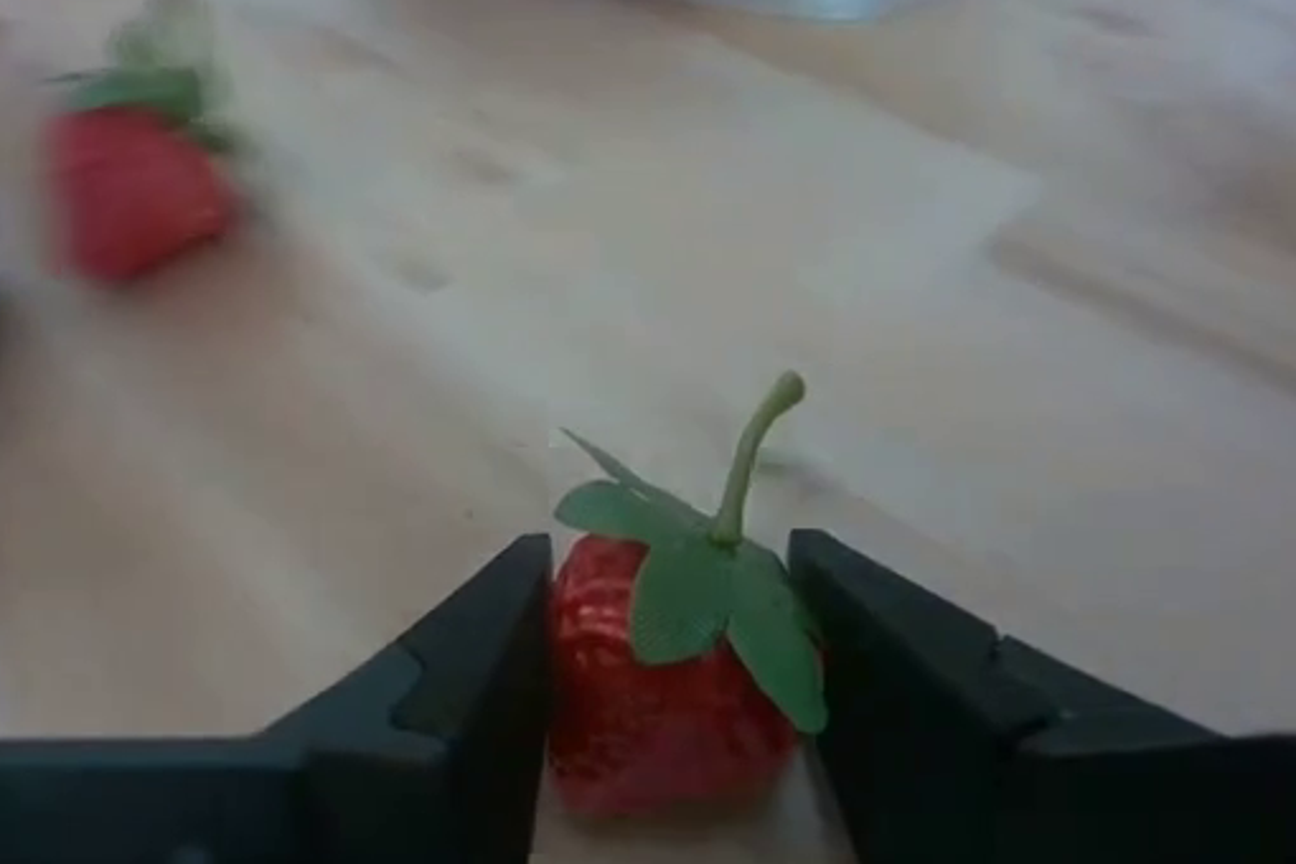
If this photo were mirrored top-to-bottom, would the green stem at (783, 395) appear on the left or right of the red strawberry at (146, 196)?
Right
Which appears later when sweeping across the photo from left to right, the red strawberry at (146, 196) or the green stem at (783, 395)?
The green stem
